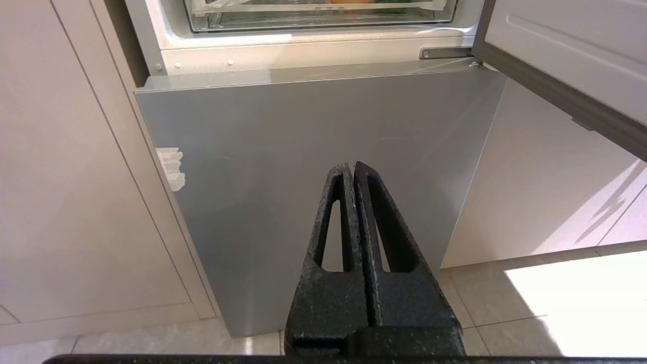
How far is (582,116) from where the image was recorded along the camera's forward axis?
1.201 feet

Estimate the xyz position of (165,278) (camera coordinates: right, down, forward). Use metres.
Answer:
(-0.435, 0.259, 0.879)

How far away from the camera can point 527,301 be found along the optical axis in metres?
1.09

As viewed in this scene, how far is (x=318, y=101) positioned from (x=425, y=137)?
0.725ft

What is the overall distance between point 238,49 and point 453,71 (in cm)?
35.5

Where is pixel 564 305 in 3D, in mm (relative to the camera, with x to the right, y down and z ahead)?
(794, 408, 1075)

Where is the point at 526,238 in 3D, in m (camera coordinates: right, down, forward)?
(0.673, 0.188, 1.084)

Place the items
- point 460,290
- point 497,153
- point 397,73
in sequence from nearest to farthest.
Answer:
point 397,73, point 497,153, point 460,290

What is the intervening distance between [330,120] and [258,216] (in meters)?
0.25

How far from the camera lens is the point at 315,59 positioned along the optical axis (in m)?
0.55

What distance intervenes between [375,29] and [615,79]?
1.123ft

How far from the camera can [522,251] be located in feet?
3.70

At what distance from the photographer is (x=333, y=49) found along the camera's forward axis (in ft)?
1.80

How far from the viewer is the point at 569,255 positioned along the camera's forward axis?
1253 mm

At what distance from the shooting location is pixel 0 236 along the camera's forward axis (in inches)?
28.43

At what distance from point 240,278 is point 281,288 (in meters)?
0.12

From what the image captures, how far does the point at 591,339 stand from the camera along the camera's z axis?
3.355 ft

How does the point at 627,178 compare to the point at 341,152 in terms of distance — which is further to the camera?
the point at 627,178

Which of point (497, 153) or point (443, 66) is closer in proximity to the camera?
point (443, 66)

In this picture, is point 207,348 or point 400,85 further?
point 207,348

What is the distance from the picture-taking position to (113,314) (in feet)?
3.13

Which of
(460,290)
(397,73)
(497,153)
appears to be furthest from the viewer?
(460,290)

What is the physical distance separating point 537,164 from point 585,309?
0.61 meters
